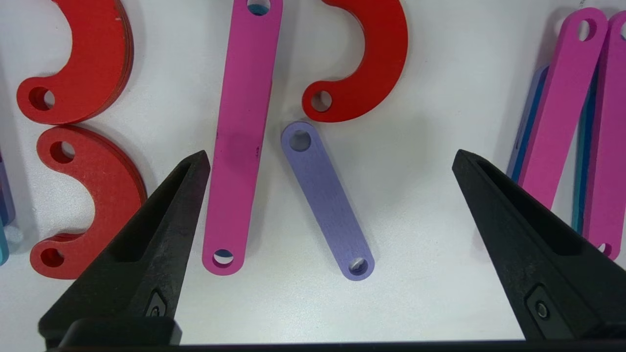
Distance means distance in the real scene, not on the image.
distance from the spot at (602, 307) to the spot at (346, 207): 100 millimeters.
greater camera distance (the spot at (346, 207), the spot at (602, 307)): The spot at (346, 207).
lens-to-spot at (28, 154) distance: 139 millimeters.
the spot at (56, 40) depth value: 131 millimeters.
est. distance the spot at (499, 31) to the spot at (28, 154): 223 millimeters.
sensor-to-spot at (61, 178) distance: 142 millimeters.
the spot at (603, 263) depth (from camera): 70 millimeters.
